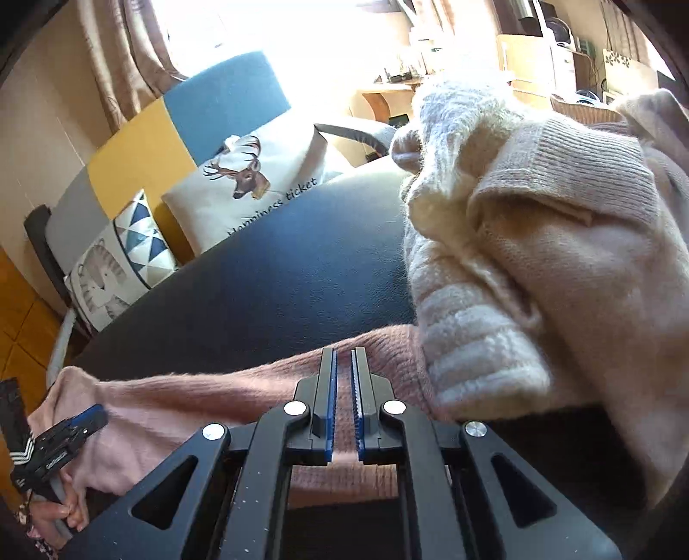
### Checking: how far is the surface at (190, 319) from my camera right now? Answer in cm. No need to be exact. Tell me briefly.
About 26 cm from the camera.

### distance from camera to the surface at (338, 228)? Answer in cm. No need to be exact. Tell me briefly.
It's about 28 cm away.

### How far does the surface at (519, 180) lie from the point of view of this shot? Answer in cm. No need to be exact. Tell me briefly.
Its depth is about 9 cm.

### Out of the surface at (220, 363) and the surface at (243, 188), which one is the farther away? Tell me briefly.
Looks like the surface at (243, 188).

